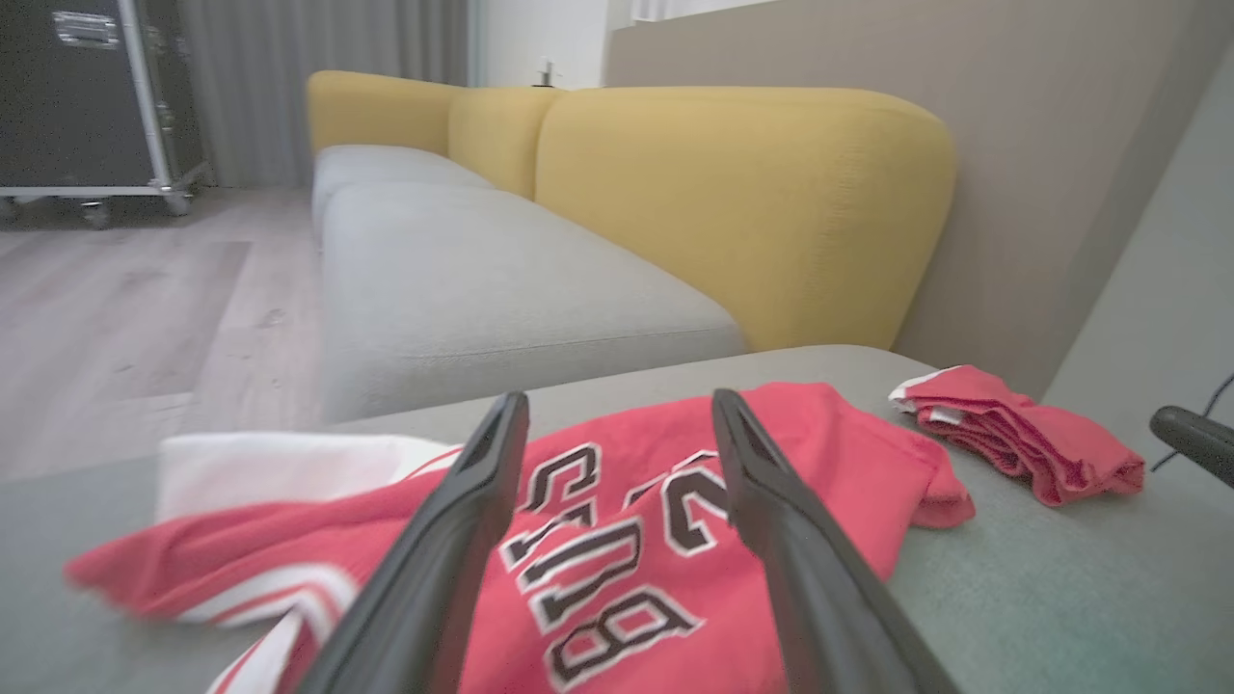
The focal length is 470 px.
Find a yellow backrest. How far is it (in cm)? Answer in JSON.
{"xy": [773, 189], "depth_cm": 71.3}
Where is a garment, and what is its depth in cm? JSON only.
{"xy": [1038, 441], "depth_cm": 31.7}
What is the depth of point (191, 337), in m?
1.09
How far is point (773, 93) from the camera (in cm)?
76.5
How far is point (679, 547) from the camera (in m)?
0.21
